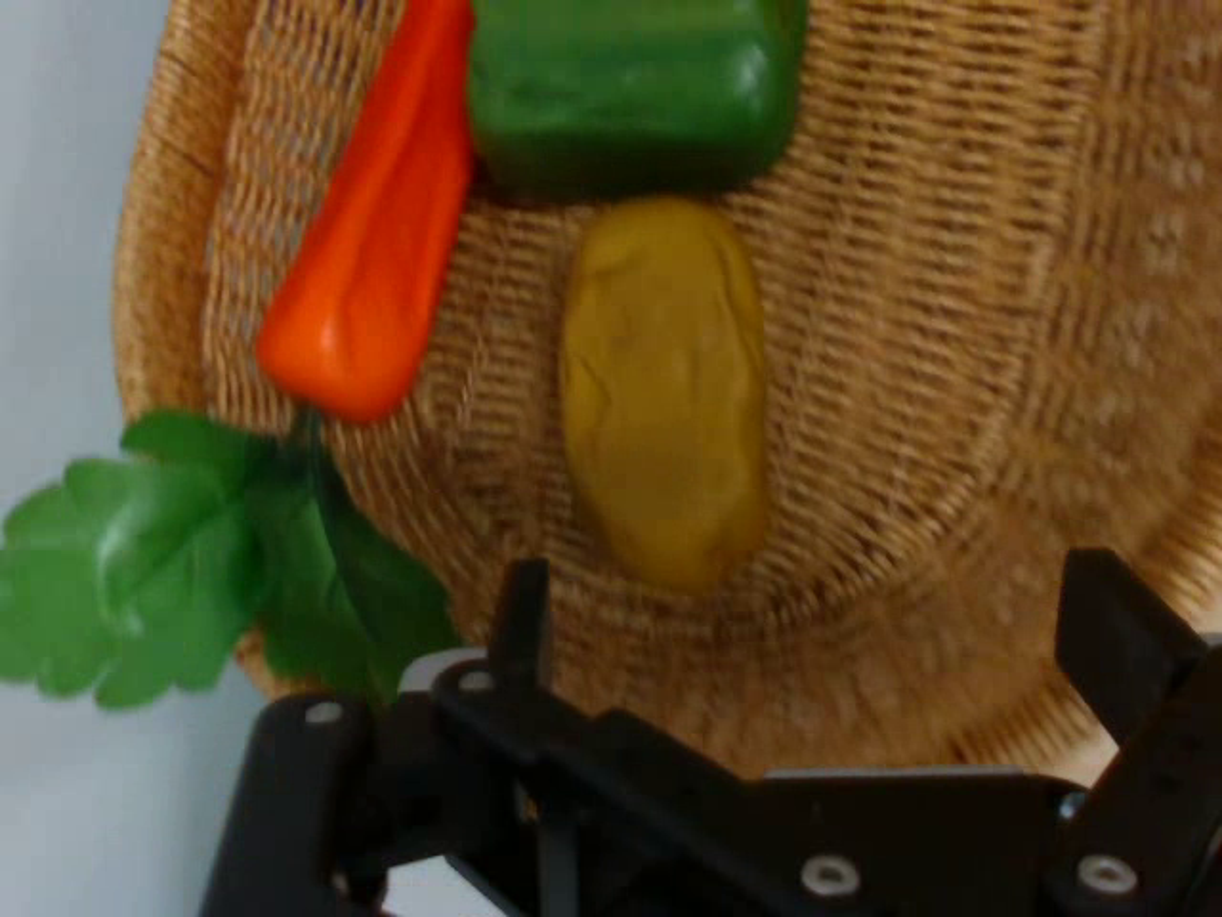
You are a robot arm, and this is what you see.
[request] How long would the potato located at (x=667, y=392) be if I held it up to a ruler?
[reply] 3.6 in
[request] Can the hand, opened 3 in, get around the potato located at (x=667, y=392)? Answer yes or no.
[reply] yes
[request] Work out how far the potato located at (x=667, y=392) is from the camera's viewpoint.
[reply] 10.3 in
